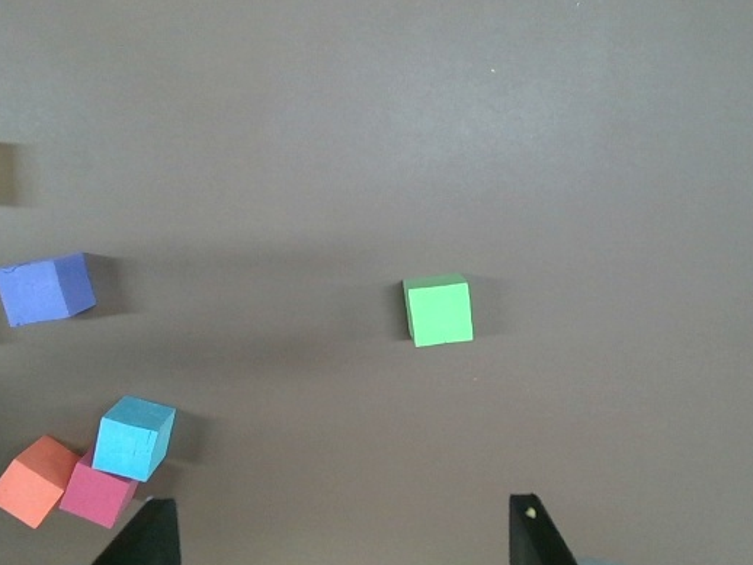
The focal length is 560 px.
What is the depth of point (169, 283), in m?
0.606
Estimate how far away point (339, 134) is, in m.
0.573
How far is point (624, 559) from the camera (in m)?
0.685
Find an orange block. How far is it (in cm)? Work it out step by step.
Pixel: (28, 488)
Opposite edges: (12, 463), (60, 496)
Span in pixels = √((60 − 12)² + (496 − 463)²) = 58 px
True span ≈ 6.0 cm
Depth = focal length × true span ÷ span in pixels = 560 × 6.0 ÷ 58 = 57.9 cm
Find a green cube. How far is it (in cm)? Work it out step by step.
Pixel: (435, 299)
Opposite edges: (435, 276), (443, 344)
Span in pixels = √((443 − 435)² + (344 − 276)²) = 68 px
True span ≈ 6.9 cm
Depth = focal length × true span ÷ span in pixels = 560 × 6.9 ÷ 68 = 56.8 cm
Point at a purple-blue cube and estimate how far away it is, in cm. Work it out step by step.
Pixel: (41, 289)
Opposite edges: (39, 260), (50, 320)
Span in pixels = √((50 − 39)² + (320 − 260)²) = 61 px
True span ≈ 5.9 cm
Depth = focal length × true span ÷ span in pixels = 560 × 5.9 ÷ 61 = 54.2 cm
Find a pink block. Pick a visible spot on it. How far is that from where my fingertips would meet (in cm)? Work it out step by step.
Where the fingertips would meet: at (345, 503), depth ≈ 16.4 cm
Pink block: at (96, 496), depth ≈ 59.9 cm
Ahead = object depth − fingertip depth = 59.9 − 16.4 = 43.5 cm
Right of the fingertips ≈ -29.6 cm
Down from the fingertips ≈ 15.2 cm
Distance = √(ahead² + right² + down²) = √(43.5² + (-29.6)² + 15.2²) = 54.8 cm
